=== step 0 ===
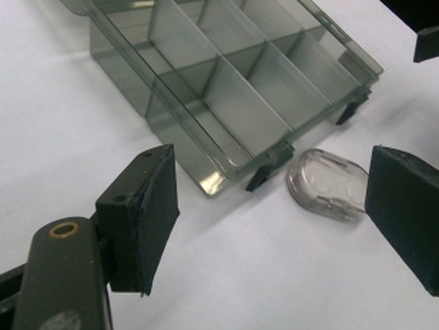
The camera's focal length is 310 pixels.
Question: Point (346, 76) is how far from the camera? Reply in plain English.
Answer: The camera is 23.4 centimetres from point (346, 76).

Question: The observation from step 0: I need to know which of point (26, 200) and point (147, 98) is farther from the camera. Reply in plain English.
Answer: Point (147, 98) sits farther back.

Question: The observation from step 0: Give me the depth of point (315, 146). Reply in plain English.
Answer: The depth is 23.9 centimetres.

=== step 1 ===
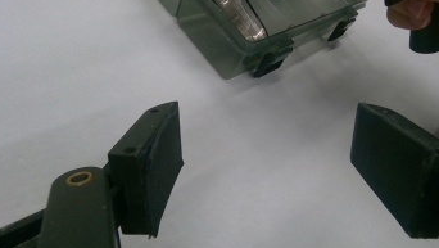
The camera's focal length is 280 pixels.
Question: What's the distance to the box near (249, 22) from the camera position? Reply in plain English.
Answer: About 18.3 centimetres from the camera.

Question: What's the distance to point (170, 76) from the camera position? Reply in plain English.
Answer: Approximately 18.9 centimetres.

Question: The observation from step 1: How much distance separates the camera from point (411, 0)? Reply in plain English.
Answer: Looks like 16.4 centimetres.

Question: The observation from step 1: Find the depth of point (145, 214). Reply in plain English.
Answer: Maybe 7.0 centimetres.

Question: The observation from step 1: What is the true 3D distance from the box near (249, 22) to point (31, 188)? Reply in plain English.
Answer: Straight line: 15.1 centimetres.

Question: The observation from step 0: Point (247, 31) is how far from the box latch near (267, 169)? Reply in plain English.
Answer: I get 11.2 centimetres.

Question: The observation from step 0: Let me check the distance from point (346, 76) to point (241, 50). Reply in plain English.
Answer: I'd say 9.2 centimetres.

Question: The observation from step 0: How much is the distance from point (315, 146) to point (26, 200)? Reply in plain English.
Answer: 19.1 centimetres

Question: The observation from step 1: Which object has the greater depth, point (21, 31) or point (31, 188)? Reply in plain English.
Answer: Point (21, 31) is further.

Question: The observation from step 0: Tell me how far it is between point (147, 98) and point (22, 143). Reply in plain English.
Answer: That's roughly 6.6 centimetres.

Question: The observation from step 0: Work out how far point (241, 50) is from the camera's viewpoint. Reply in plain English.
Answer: I'd say 19.9 centimetres.

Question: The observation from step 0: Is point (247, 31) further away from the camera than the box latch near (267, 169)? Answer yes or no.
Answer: yes

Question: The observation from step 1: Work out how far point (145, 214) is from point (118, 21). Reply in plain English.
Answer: Looks like 16.6 centimetres.

